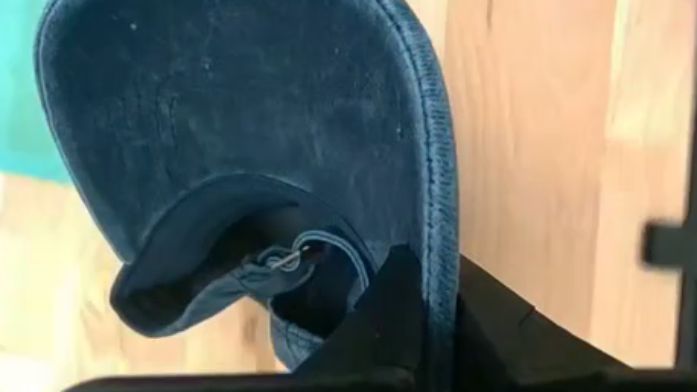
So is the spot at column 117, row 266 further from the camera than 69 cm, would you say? Nope
